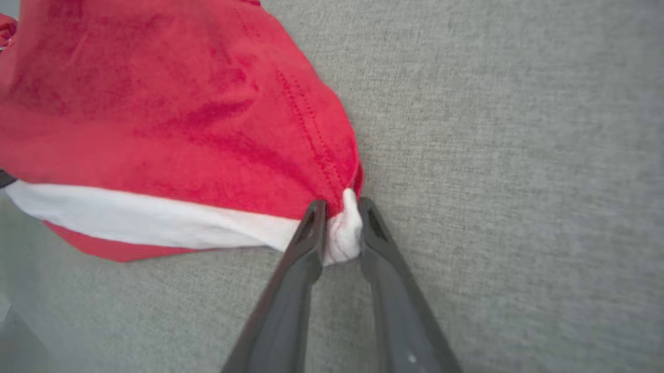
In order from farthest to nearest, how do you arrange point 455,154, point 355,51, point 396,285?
1. point 355,51
2. point 455,154
3. point 396,285

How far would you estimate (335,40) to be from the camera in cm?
12.9

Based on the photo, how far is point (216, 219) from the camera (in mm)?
113

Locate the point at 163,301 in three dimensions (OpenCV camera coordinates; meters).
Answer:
(-0.083, 0.057, 0.123)

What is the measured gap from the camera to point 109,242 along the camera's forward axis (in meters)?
0.137

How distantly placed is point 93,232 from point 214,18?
0.441 ft

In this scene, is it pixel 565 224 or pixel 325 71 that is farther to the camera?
pixel 325 71

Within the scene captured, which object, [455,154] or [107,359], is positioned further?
[107,359]

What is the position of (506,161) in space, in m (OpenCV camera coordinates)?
(0.058, -0.008, 0.086)

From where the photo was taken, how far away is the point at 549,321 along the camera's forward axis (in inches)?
2.79

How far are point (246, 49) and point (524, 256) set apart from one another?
14.0 centimetres

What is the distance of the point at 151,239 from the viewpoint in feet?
0.418

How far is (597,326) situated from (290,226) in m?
0.100

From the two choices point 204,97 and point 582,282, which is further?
point 204,97

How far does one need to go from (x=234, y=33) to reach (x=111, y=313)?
0.542ft

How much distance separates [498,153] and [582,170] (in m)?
0.024

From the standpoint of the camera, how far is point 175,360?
0.373ft

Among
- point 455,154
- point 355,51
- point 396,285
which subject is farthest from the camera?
point 355,51

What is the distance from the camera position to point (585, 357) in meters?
0.066

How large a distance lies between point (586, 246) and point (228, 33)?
6.54 inches

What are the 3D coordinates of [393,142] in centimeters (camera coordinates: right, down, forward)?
(2.4, -1.7, 10.1)

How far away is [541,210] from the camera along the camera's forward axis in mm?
78

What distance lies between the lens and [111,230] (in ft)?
0.443
